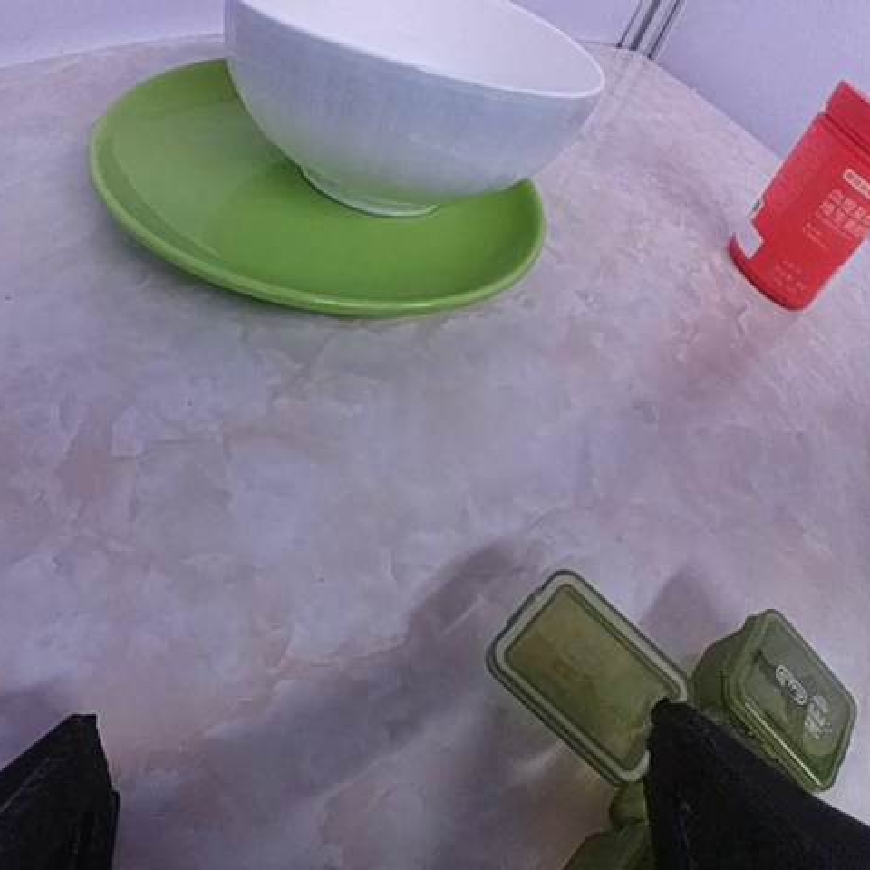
1. how far forward along the tool axis is the white bowl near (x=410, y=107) relative to the finger tips
0.097m or so.
2. Are my finger tips less than 0.12m off from the green plate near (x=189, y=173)? Return a boolean.
False
3. What's the camera's distance to the red cylindrical bottle?
I'd estimate 0.202m.
4. Before grasping the red cylindrical bottle, what lateral and vertical alignment move is needed?
Move 0.203m to the right and 0.101m up to align with the red cylindrical bottle.
5. aim check on the white bowl, tolerance 0.045m
Return a boolean.
False
